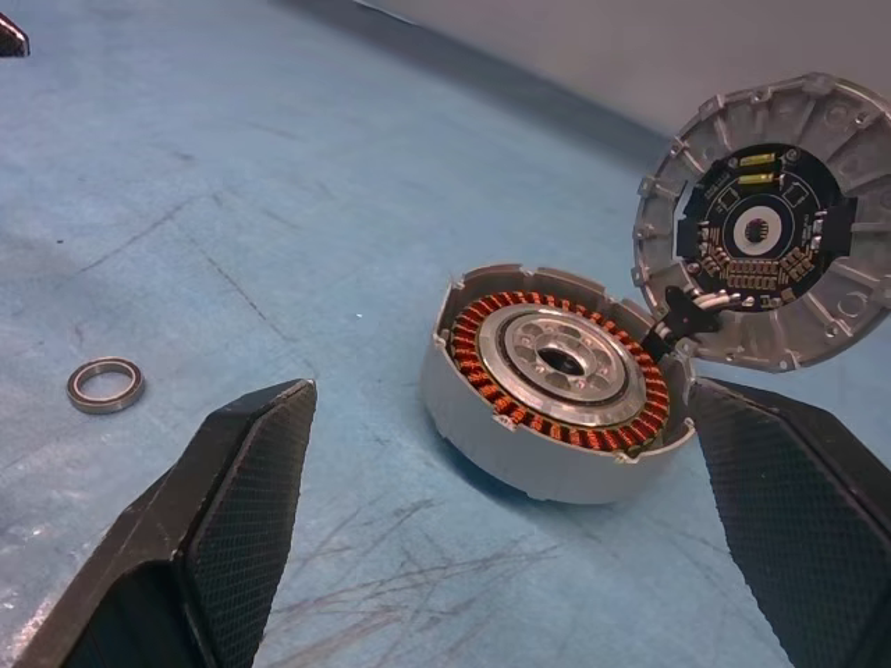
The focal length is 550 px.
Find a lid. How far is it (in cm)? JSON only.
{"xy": [777, 170], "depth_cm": 17.4}
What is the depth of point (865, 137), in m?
0.153
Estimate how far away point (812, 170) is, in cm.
16.6
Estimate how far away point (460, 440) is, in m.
0.178
